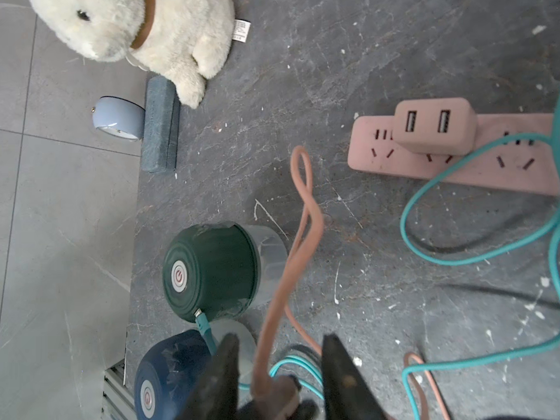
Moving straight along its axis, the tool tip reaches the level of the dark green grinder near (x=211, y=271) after 5 inches.
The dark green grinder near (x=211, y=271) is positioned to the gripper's left.
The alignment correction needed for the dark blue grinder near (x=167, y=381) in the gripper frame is 4 inches to the left and 7 inches down.
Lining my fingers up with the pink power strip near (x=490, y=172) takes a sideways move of 5 inches to the right.
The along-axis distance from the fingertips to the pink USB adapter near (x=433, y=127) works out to 4 inches.
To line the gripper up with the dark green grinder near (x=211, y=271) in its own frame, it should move 2 inches to the left and 3 inches down.
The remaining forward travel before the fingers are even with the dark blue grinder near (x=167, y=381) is 3 inches.
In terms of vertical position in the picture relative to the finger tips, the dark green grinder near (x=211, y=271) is further up.
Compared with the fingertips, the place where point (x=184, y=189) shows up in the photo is higher.
